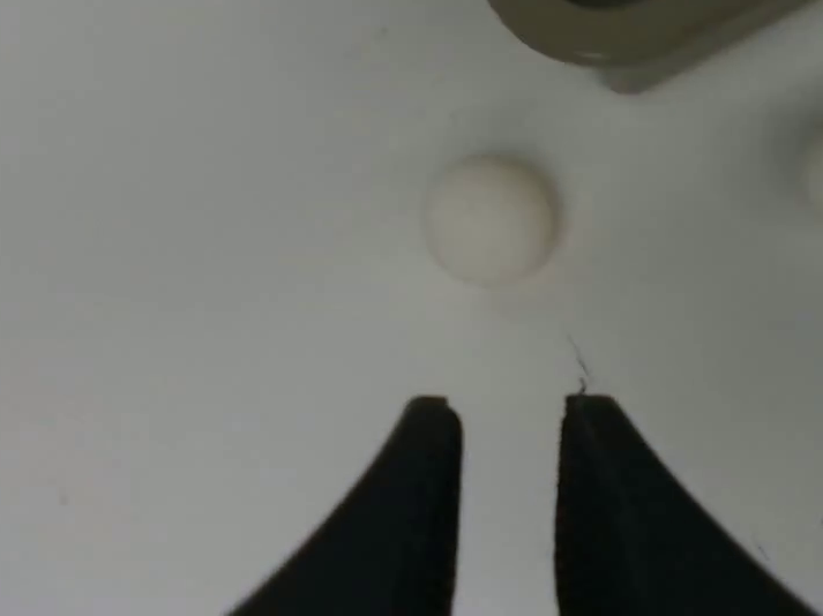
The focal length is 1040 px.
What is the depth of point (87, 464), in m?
0.331
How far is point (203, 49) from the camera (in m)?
0.390
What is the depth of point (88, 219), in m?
0.367
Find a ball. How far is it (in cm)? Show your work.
Position in the image: (488, 204)
Endpoints: (426, 204), (556, 237)
Size in the image = sqrt((556 - 426)**2 + (237 - 204)**2) = 134 px
True size ~ 4.2 cm
Depth = focal length * true size / size in the image = 1040 * 4.2 / 134 = 32.6 cm
